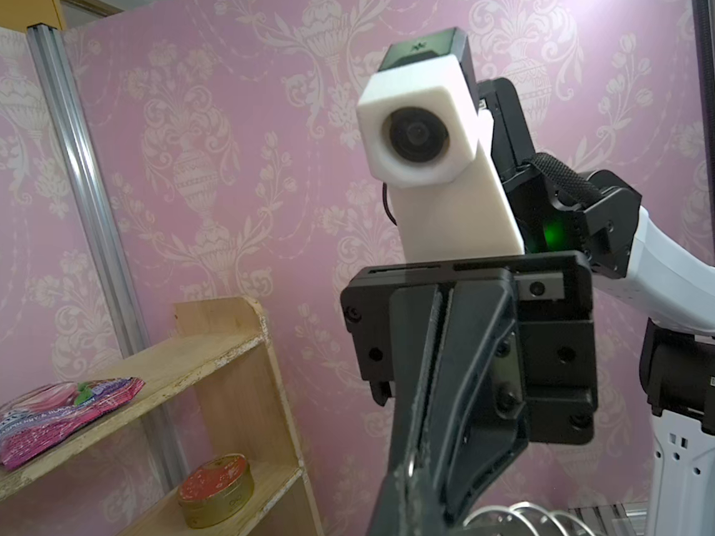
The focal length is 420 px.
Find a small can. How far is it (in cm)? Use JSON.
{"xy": [215, 492], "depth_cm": 58.2}
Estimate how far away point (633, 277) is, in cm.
30.1
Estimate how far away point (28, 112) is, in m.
0.664
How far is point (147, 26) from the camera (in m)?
0.689
